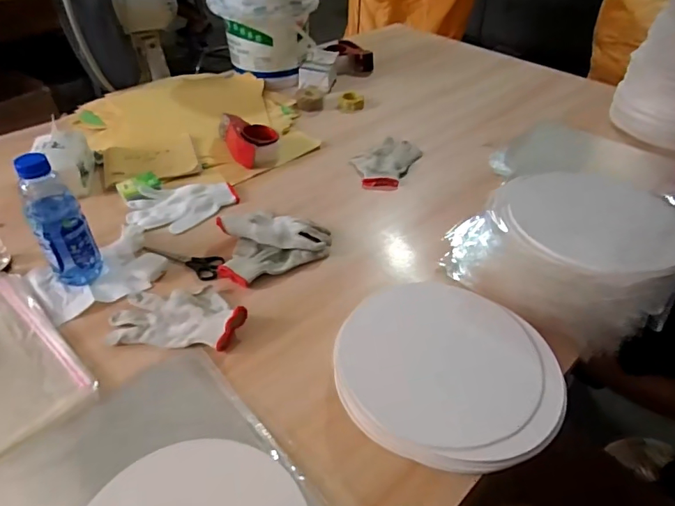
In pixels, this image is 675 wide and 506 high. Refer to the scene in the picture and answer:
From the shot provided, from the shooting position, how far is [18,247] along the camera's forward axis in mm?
830

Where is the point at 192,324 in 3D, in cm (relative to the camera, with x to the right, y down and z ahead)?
(-20.1, 9.9, 66.0)

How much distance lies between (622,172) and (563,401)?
28.13 inches

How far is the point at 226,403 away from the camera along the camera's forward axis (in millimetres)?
575

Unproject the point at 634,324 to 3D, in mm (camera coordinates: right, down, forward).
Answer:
(353, 85, 563)

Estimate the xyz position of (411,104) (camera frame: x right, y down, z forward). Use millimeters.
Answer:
(190, -384, 1222)

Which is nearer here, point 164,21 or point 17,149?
point 17,149

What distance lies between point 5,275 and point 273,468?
1.726 ft

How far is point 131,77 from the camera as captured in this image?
52.30 inches

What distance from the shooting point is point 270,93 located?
48.77 inches

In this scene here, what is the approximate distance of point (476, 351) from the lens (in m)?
0.564

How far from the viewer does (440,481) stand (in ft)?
1.662

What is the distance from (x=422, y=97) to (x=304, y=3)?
1.265 ft

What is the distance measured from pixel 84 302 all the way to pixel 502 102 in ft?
3.366

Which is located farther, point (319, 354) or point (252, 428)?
point (319, 354)

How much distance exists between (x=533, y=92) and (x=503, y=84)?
77mm

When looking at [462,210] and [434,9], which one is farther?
[434,9]

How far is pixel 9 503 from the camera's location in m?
0.484

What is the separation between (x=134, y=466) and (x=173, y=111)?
0.825 meters

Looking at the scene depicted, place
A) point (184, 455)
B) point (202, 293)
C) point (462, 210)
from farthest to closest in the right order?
point (462, 210) → point (202, 293) → point (184, 455)

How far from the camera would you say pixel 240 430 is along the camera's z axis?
0.551m

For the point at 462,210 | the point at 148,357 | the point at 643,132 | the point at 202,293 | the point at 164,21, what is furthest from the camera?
the point at 164,21

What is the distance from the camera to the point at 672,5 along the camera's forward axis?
104.5cm
